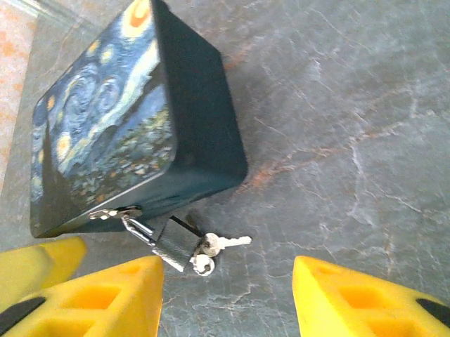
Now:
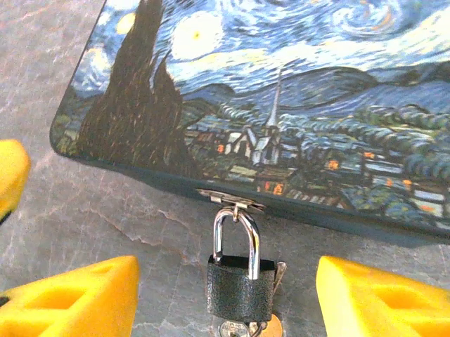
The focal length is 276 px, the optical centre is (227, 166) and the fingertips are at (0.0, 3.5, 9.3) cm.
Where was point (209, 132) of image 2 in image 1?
[77, 188]
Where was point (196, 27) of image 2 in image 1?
[62, 141]
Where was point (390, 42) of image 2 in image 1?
[118, 105]
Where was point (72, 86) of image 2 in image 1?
[31, 201]
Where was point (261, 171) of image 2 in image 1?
[95, 194]
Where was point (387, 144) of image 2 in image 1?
[127, 152]
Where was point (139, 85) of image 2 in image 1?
[52, 183]
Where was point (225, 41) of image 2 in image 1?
[72, 141]
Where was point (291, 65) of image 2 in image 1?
[93, 138]
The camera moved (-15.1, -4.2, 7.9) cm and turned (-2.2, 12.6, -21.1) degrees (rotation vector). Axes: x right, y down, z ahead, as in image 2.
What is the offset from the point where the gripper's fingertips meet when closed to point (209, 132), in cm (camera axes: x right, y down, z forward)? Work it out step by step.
Same point in image 1: (77, 188)
Lens distortion: small
With the camera's turn undone = (77, 188) rotated by (2.2, -12.6, 21.1) degrees = (-8, 103)
Shift in x = -8 − 209 = -217 px
Pixels from centre = -8 − 227 = -235 px
Depth = (focal length × move right − pixels from centre × move ahead) ÷ shift = (276 × (-15.1) − (-235) × 7.9) ÷ (-217) = (-4167.6 − (-1856.5)) ÷ (-217) = -2311.1 ÷ (-217) = 10.7 cm
Right of the camera = (x − centre x) × depth ÷ focal length = (209 − 227) × 10.7 ÷ 276 = -0.7 cm
Down from the camera = (y − centre y) × depth ÷ focal length = (132 − 166) × 10.7 ÷ 276 = -1.3 cm
Offset = (right, down, depth) − fingertips = (-0.7, -1.3, 10.7) − (0.0, 3.5, 9.3) = (-0.7, -4.8, 1.4) cm
Between the fingers? no
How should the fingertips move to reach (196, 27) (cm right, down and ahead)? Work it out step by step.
Same point in image 1: (62, 141)
Lens distortion: small
With the camera's turn undone = (62, 141) rotated by (2.2, -12.6, 21.1) degrees = (-8, 44)
Shift in x = -8 − 196 = -204 px
Pixels from centre = -8 − 227 = -235 px
Depth = (focal length × move right − pixels from centre × move ahead) ÷ shift = (276 × (-15.1) − (-235) × 7.9) ÷ (-204) = (-4167.6 − (-1856.5)) ÷ (-204) = -2311.1 ÷ (-204) = 11.3 cm
Right of the camera = (x − centre x) × depth ÷ focal length = (196 − 227) × 11.3 ÷ 276 = -1.3 cm
Down from the camera = (y − centre y) × depth ÷ focal length = (27 − 166) × 11.3 ÷ 276 = -5.7 cm
Offset = (right, down, depth) − fingertips = (-1.3, -5.7, 11.3) − (0.0, 3.5, 9.3) = (-1.3, -9.2, 2.0) cm
Between the fingers? no
